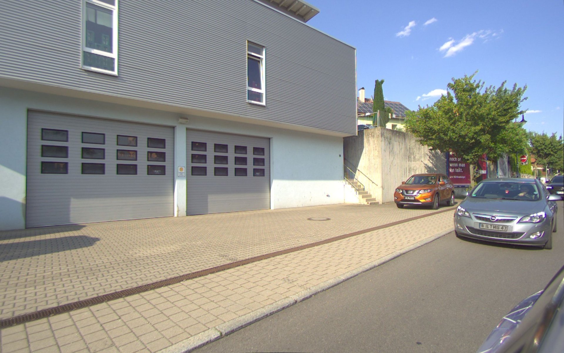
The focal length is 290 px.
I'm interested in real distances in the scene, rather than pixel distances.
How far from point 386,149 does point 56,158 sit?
15.9 meters

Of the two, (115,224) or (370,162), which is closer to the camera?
(115,224)

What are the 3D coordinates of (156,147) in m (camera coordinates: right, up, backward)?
(-4.72, 0.97, -11.30)

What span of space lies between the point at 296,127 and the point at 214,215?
20.6ft

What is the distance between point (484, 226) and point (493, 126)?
11.8 m

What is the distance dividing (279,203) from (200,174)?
4319mm

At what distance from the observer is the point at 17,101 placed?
8595mm

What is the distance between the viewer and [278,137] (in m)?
14.8

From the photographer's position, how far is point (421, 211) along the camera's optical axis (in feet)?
39.6

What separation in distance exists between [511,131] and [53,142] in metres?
25.1

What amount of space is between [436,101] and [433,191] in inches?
247

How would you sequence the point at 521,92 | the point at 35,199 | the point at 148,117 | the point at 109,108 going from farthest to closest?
the point at 521,92 > the point at 148,117 > the point at 109,108 > the point at 35,199

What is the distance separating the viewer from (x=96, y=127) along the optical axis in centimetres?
1006

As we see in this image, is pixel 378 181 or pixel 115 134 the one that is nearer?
pixel 115 134

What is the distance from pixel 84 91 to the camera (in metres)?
9.01

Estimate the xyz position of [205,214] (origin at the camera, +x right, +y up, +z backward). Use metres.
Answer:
(-3.05, -1.66, -12.28)

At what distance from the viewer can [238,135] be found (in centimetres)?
1369

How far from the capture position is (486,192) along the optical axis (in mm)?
8226

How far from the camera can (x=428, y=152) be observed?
1992cm

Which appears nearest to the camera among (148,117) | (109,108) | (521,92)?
(109,108)

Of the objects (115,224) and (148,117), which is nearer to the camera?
(115,224)

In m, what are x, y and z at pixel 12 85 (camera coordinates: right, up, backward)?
(-7.62, 2.42, -8.36)

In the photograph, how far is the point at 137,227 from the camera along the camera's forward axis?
871cm
